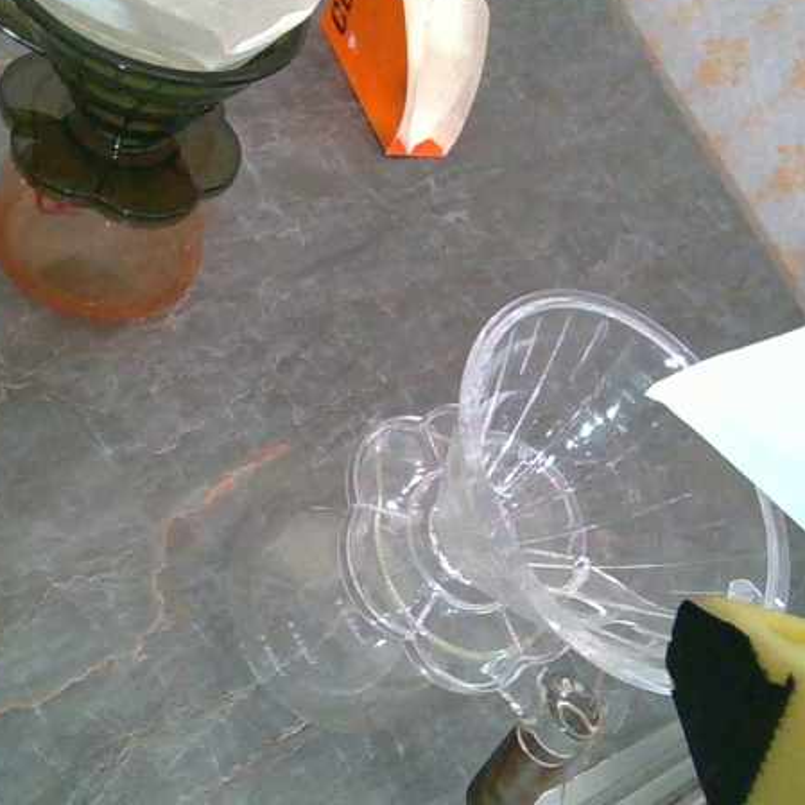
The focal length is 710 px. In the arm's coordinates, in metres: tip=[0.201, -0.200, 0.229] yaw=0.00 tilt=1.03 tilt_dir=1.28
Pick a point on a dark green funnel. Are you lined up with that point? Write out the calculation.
Dark green funnel: pixel (131, 79)
Going straight down, the gripper lands at: (77, 724)
Error right in the picture: about -0.034 m (as if seen from straight overhead; perspective puts the point's pixel right of the landing spot)
Error up in the picture: about 0.168 m
Picture right, in the arm's axes = (cos(yaw), sin(yaw)) = (cos(0.00), sin(0.00)) = (1.000, 0.000)
Picture up, in the arm's axes = (-sin(yaw), cos(yaw)) = (0.000, 1.000)
Move = error right * picture right + error up * picture up = -0.034 * (1.000, 0.000) + 0.168 * (0.000, 1.000) = (-0.034, 0.168) m
Target = tip + move = (0.201, -0.200) + (-0.034, 0.168) = (0.167, -0.032) m
Distance to move = sqrt((-0.034)^2 + 0.168^2) = 0.171 m
Lined up (within 0.02 m)? 0.171 >= 0.02, so no
